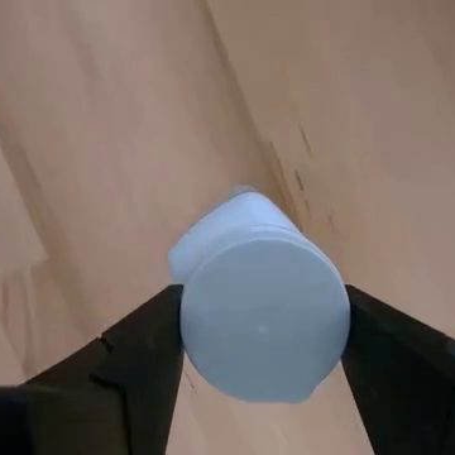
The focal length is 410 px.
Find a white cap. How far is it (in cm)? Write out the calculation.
Location: (263, 301)
Opposite edges: (184, 236), (324, 376)
Size in pixels = sqrt((324 - 184)^2 + (376 - 236)^2) = 198 px
Physical size: about 4.9 cm
Distance from the camera = focal length * physical size / size in pixels = 410 * 4.9 / 198 = 10.1 cm
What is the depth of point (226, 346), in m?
0.10
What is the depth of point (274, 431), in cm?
22.9
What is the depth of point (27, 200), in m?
0.24
